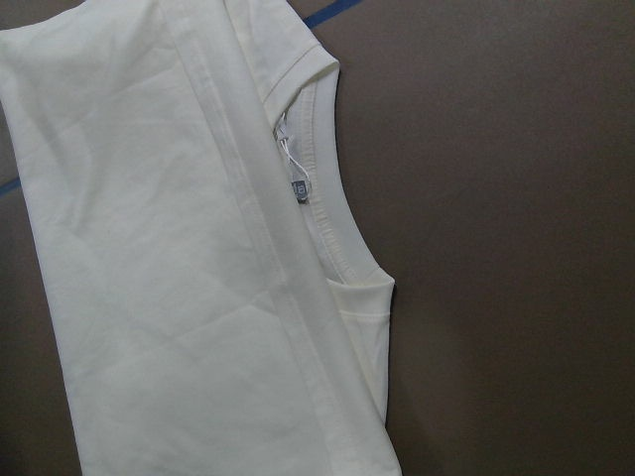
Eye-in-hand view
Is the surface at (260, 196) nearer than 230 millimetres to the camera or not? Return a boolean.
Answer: false
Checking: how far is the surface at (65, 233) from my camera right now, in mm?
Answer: 425 millimetres
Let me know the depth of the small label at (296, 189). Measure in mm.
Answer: 345 millimetres
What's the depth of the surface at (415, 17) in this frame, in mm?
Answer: 316 millimetres
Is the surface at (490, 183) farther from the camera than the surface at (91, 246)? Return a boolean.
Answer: false
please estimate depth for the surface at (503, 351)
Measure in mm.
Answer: 289 millimetres
